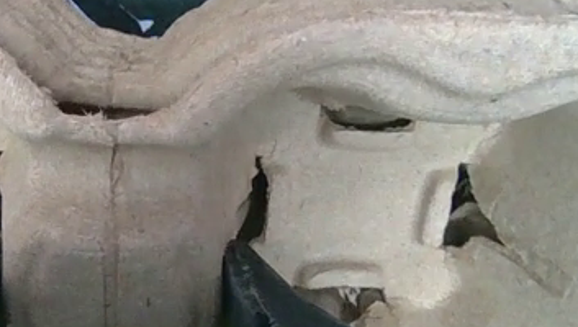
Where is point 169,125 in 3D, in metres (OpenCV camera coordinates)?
(-0.019, -0.006, 0.112)

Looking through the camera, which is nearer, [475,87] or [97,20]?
[475,87]

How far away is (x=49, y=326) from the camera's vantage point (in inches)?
4.85

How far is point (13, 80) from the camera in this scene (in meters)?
0.105

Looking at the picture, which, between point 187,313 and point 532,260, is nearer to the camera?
point 187,313

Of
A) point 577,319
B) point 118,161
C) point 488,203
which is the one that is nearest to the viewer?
point 118,161

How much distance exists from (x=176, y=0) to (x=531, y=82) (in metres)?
0.105

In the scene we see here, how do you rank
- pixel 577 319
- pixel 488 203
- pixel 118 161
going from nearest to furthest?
pixel 118 161, pixel 577 319, pixel 488 203

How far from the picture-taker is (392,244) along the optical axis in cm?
16.8

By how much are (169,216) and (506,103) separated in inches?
2.26

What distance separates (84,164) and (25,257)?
0.82 inches

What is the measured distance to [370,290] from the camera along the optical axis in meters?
0.174

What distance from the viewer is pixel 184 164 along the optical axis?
0.389ft

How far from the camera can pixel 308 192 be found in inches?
6.20

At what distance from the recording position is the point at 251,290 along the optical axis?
0.372ft

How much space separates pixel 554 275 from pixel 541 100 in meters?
0.050

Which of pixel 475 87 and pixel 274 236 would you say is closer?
pixel 475 87

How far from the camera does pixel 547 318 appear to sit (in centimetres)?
15.5

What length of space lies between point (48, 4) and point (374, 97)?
2.59 inches

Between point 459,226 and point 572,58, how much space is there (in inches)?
2.70

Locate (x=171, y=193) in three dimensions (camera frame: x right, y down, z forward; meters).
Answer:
(-0.020, 0.005, 0.119)

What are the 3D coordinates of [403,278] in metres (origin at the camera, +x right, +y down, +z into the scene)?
(0.025, 0.027, 0.171)

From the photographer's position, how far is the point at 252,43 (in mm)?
114
